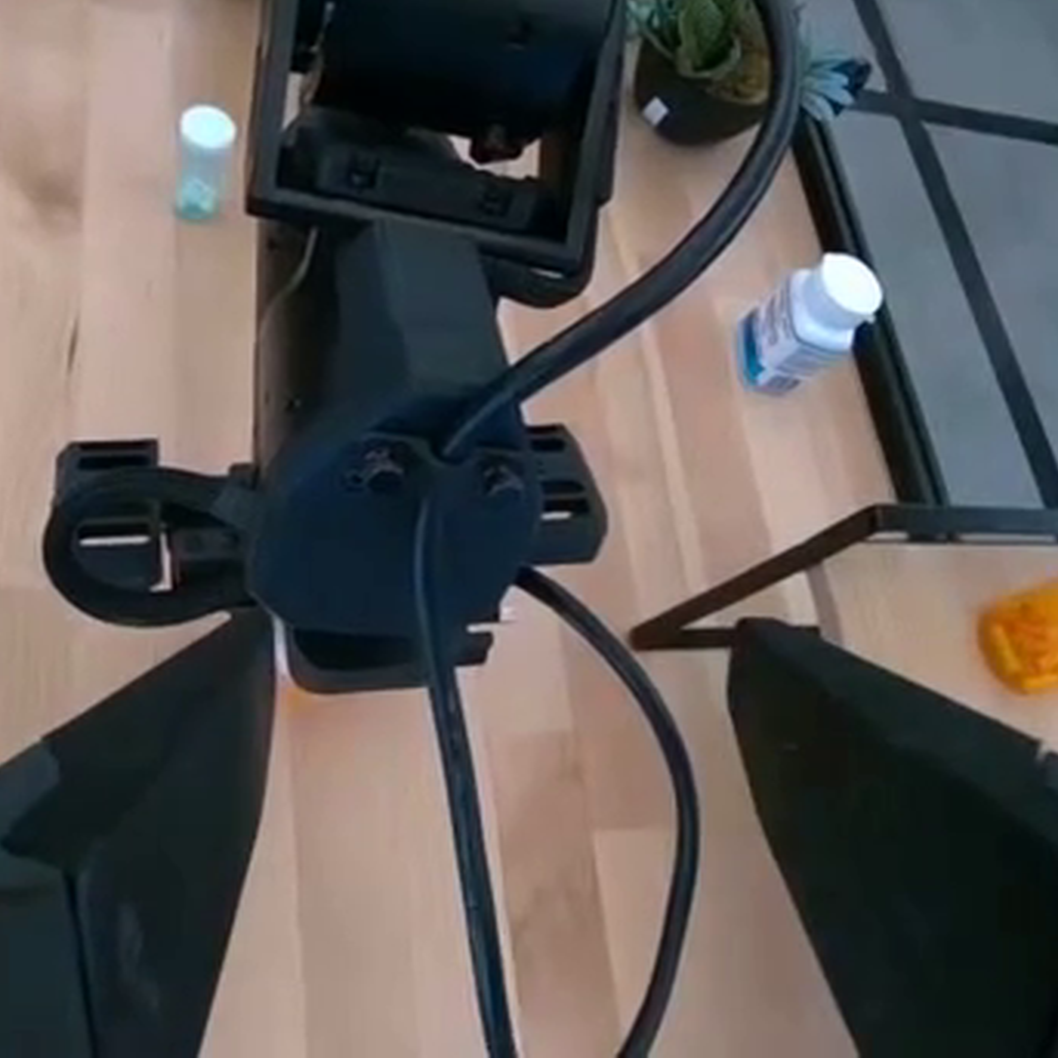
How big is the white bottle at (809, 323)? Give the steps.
Actual size: about 9.0 cm
Edges: (747, 380), (868, 270)
Size in the image = sqrt((868 - 747)^2 + (380 - 270)^2) = 164 px
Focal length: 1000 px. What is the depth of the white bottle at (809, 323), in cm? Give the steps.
Depth = focal length * actual size / size in the image = 1000 * 9.0 / 164 = 54.9 cm
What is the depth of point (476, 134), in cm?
23.6
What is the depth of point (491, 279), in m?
0.229
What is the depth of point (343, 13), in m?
0.208
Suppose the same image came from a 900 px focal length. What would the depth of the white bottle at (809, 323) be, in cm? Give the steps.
Depth = focal length * actual size / size in the image = 900 * 9.0 / 164 = 49.4 cm
